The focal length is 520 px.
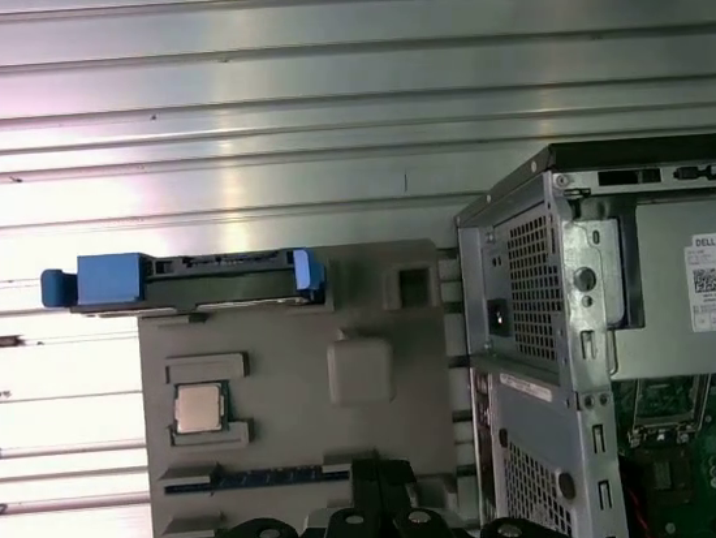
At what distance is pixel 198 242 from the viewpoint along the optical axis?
377mm

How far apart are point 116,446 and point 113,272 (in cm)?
20.8

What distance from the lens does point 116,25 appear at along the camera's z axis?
0.387 m

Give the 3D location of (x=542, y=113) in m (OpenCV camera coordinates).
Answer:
(0.140, -0.117, 0.398)

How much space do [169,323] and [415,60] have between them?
26.6cm

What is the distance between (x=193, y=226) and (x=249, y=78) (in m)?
0.118

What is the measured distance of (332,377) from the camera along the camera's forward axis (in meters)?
0.232

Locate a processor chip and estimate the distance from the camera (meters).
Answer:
(199, 408), 0.351 meters

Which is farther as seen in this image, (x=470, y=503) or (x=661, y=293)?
(x=470, y=503)

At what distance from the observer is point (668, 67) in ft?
1.329

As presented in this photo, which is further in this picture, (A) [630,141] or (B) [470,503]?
(B) [470,503]

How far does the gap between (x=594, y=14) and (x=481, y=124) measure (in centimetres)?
12.5

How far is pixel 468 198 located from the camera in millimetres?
389

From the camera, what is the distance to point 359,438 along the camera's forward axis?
1.196 feet

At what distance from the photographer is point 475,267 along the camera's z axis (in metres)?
0.372

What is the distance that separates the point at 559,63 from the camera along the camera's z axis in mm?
401

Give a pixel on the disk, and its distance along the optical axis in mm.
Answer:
(177, 283), 220 mm

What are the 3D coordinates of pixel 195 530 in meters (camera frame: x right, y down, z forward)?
(-0.108, 0.175, 0.336)

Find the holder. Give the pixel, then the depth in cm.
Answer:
[283, 397], 36.3 cm
